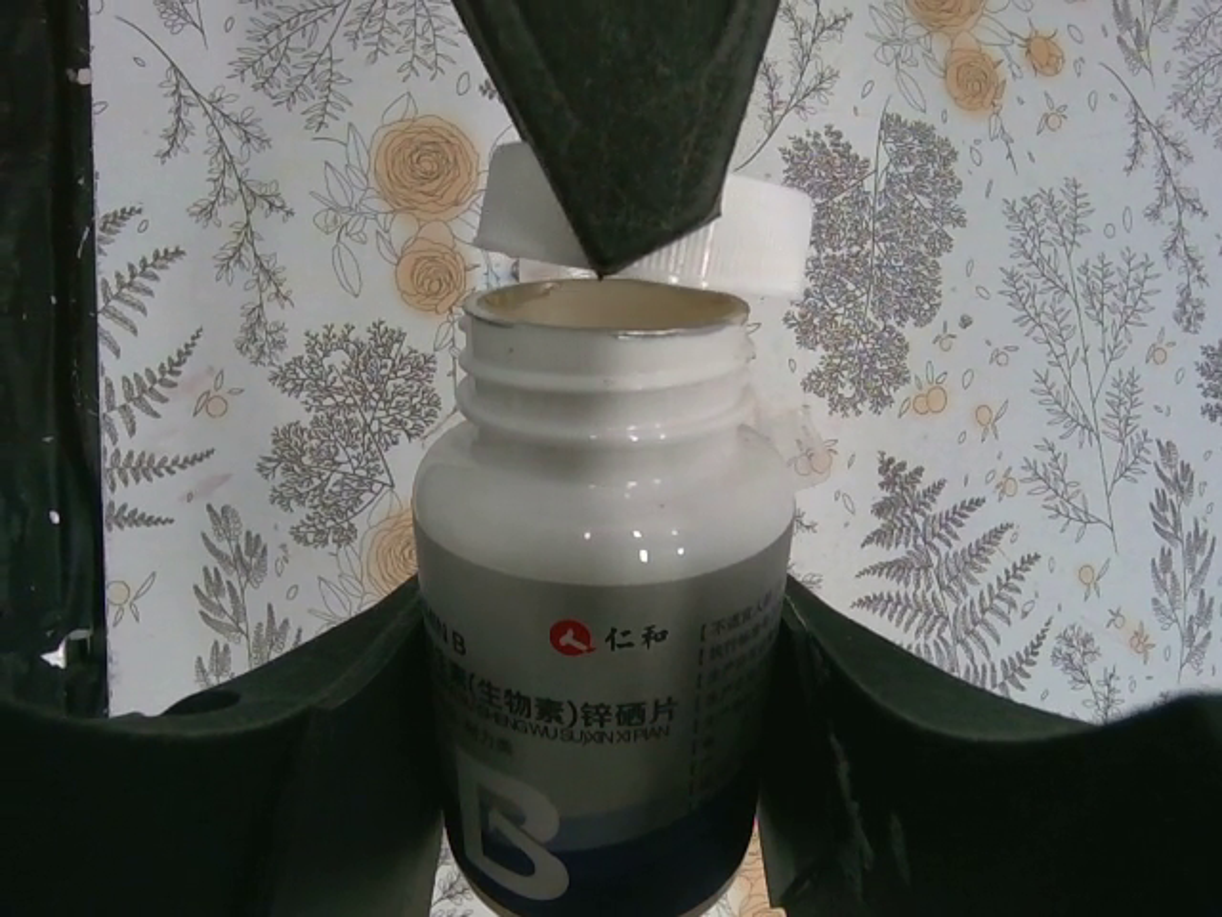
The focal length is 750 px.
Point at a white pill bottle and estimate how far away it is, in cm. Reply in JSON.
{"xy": [604, 507], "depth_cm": 8.0}
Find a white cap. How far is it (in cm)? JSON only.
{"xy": [749, 253], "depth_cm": 7.6}
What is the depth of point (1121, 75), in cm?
33.9
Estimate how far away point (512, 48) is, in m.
0.062
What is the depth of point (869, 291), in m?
0.314
